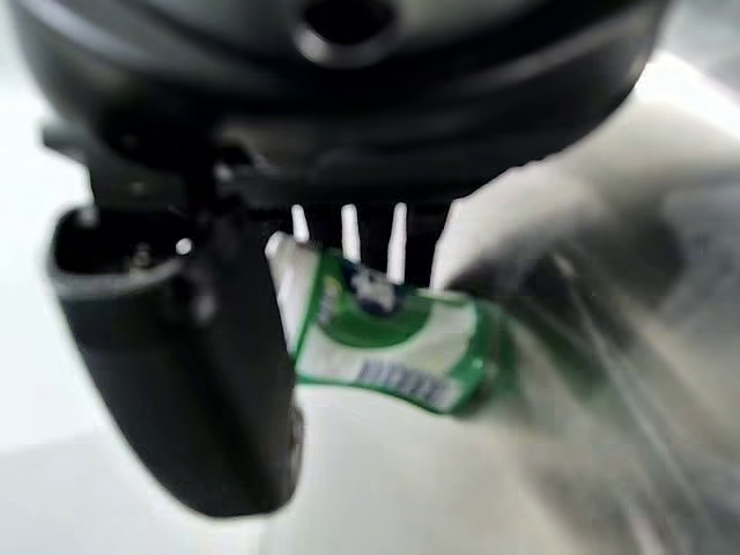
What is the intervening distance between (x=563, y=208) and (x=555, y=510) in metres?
0.109

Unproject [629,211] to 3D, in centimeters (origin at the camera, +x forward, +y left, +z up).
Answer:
(12.5, -9.4, 2.8)

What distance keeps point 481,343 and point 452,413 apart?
36 millimetres

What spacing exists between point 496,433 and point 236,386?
0.098m

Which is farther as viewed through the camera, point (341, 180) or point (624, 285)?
point (624, 285)

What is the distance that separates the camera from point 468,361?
123mm

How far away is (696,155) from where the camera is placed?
0.379 feet

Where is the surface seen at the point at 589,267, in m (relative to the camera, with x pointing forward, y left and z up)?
(0.128, -0.081, 0.008)

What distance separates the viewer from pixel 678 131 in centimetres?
12.0

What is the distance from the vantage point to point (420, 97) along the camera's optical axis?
0.168 feet

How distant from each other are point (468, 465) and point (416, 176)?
0.111 meters

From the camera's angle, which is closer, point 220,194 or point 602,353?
point 220,194

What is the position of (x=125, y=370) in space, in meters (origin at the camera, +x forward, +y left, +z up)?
(0.056, 0.039, -0.013)

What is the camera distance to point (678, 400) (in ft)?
0.318

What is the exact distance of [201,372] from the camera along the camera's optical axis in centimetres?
6.0

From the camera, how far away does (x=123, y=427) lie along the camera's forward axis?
62 mm

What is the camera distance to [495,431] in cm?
12.6

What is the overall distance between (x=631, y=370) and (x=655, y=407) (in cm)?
1.2

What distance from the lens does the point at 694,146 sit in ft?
0.382

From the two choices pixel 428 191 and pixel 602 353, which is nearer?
pixel 428 191

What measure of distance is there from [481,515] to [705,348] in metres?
0.085
